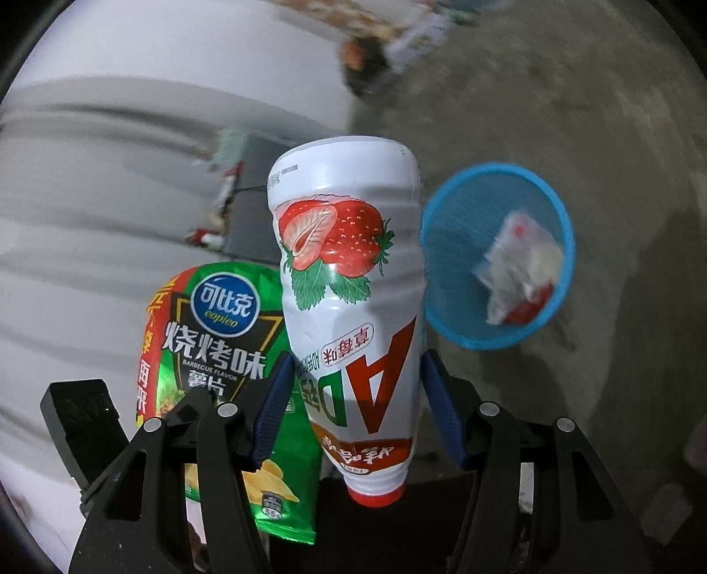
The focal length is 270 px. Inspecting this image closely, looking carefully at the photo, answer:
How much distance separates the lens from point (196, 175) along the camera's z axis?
1.146 m

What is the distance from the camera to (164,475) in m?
0.046

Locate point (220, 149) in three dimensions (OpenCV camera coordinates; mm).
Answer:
(-660, -660, 1023)

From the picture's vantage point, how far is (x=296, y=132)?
1.150 metres

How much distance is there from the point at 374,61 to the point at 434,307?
0.992m

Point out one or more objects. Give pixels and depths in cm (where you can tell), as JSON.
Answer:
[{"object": "white plastic bottle", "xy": [349, 283], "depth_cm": 9.5}, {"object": "round blue mesh wastebasket", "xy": [446, 239]}, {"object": "grey concrete floor", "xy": [575, 111]}, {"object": "crumpled clear-and-red wrapper", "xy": [522, 270]}, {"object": "chip bag", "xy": [221, 327]}]

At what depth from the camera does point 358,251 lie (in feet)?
0.310

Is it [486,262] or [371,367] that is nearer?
[371,367]

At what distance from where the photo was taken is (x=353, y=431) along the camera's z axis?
0.330 feet

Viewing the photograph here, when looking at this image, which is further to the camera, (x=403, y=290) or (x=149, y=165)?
(x=149, y=165)

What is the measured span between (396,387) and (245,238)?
45.18 inches

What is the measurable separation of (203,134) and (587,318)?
1689 mm

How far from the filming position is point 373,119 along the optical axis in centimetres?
98.7

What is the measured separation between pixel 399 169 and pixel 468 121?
72.7cm

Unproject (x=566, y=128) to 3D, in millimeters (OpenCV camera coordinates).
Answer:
(453, -357, 388)

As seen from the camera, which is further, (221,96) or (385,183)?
(221,96)

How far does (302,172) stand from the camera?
0.094 meters

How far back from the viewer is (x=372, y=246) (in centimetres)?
9.5
